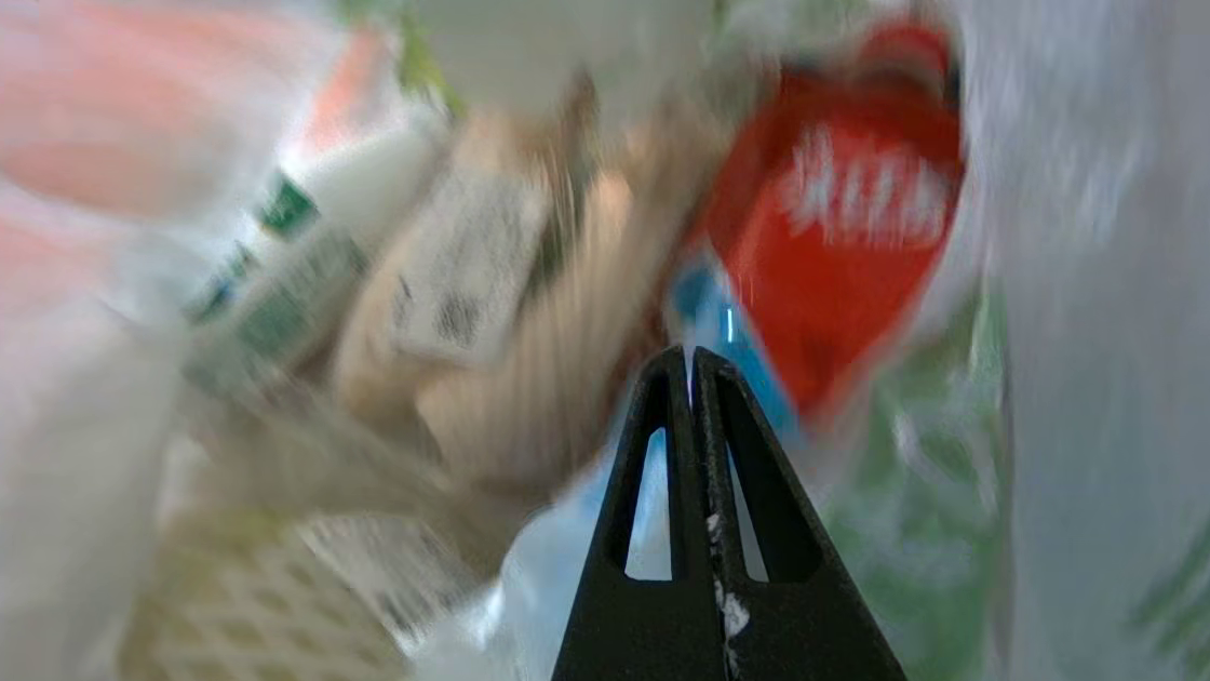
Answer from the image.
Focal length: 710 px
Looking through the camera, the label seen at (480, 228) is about 8.8 in away.
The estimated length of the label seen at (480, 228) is 2.5 in.
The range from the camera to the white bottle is 8.9 in.
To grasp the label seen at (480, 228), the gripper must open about 1.6 in.
